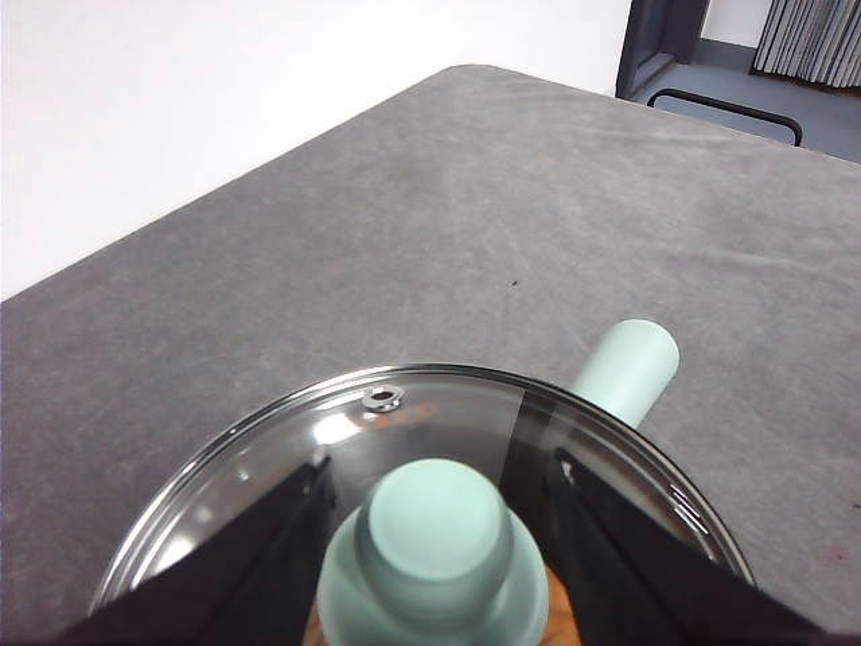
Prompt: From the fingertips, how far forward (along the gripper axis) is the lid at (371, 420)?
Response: 6.5cm

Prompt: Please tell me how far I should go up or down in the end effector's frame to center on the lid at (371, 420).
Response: Down 2.5cm

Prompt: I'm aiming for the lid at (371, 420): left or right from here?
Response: Left

